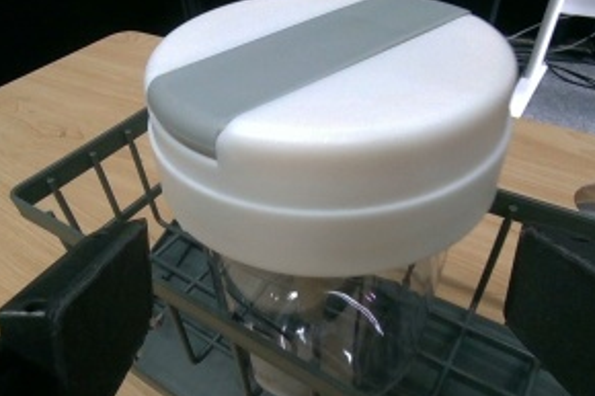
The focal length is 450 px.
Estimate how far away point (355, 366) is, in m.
0.128
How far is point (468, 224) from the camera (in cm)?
9.1
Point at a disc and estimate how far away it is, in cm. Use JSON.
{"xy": [380, 115], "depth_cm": 7.5}
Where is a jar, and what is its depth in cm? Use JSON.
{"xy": [327, 111], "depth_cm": 7.6}
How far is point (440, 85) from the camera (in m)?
0.081
